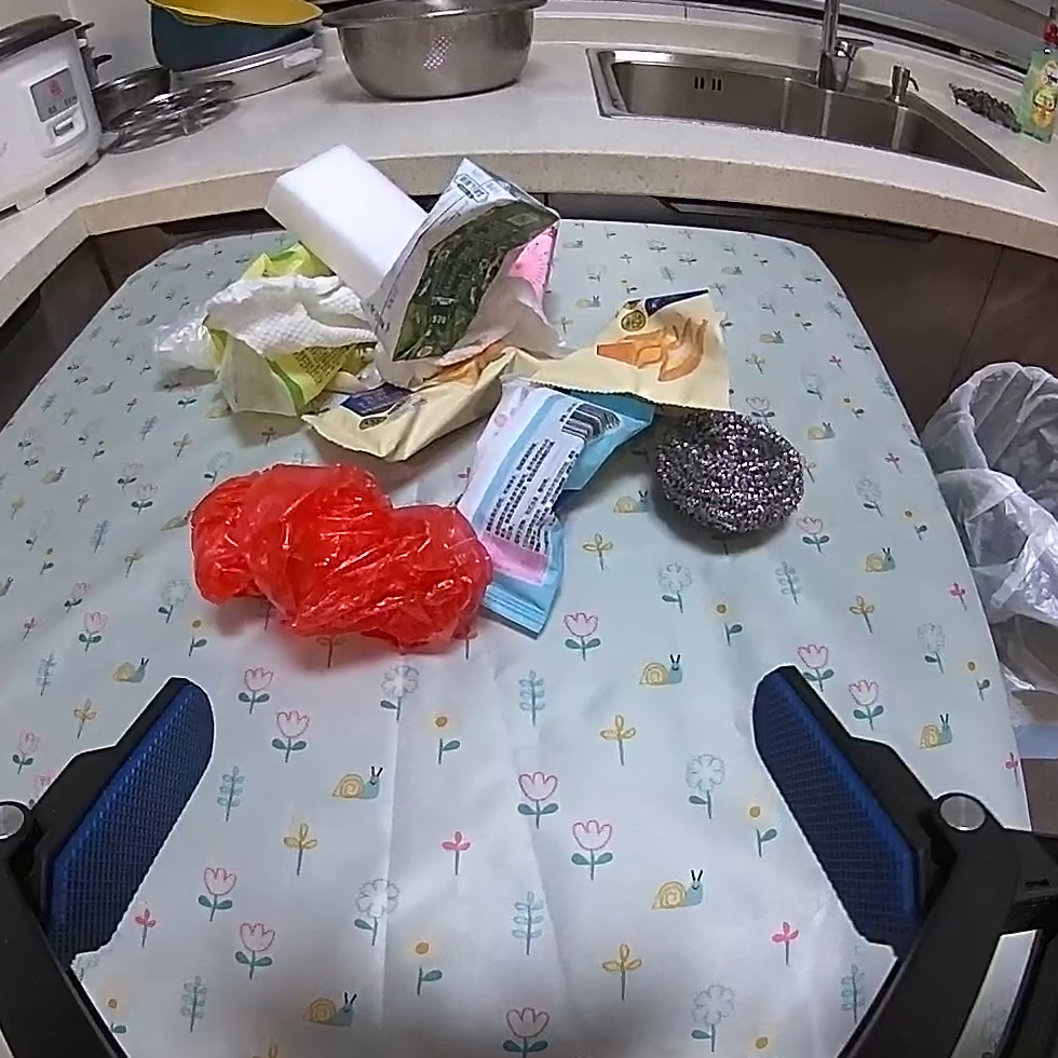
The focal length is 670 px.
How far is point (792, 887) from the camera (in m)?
0.201
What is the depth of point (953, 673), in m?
0.249
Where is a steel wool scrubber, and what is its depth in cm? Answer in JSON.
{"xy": [730, 470], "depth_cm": 30.7}
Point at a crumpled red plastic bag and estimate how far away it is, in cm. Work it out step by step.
Pixel: (343, 561)
Edges: (330, 638), (351, 465)
Apparent span = sqrt((351 - 330)**2 + (638 - 465)**2) = 174 px
Physical span ~ 7.1 cm
Depth = focal length * physical span / apparent span = 670 * 7.1 / 174 = 27.3 cm
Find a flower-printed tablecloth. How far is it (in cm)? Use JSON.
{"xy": [476, 862], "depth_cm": 22.6}
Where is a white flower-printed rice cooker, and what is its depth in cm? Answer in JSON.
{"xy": [7, 117], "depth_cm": 53.4}
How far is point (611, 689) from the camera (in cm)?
27.1
